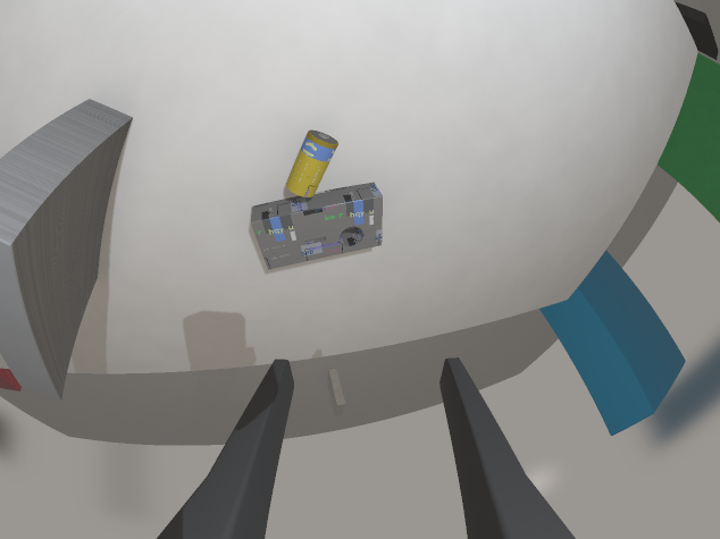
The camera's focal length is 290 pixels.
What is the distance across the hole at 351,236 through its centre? Approx. 0.024 metres
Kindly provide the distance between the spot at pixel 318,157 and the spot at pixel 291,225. Approx. 0.066 metres
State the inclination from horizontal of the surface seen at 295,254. Approx. 0 deg
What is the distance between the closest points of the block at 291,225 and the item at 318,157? Approx. 0.008 metres
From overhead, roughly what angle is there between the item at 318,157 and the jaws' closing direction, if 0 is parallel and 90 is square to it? Approx. 61 deg
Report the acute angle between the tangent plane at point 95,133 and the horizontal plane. Approx. 90 deg
